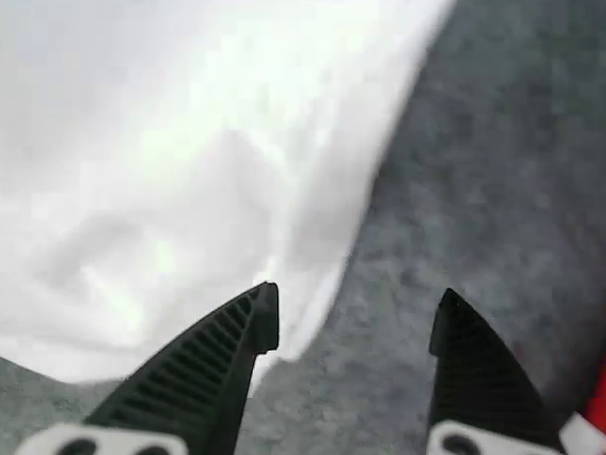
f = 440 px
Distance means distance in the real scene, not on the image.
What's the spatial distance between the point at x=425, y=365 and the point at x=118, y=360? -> Around 4.7in.
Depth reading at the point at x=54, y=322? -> Close to 6.6in.
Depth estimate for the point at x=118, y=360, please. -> 6.9in, roughly.
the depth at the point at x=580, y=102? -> Depth: 5.1in.
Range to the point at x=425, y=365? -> Its depth is about 6.8in.
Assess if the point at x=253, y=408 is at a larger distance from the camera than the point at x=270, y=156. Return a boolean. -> true
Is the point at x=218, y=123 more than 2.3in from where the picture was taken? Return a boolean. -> true
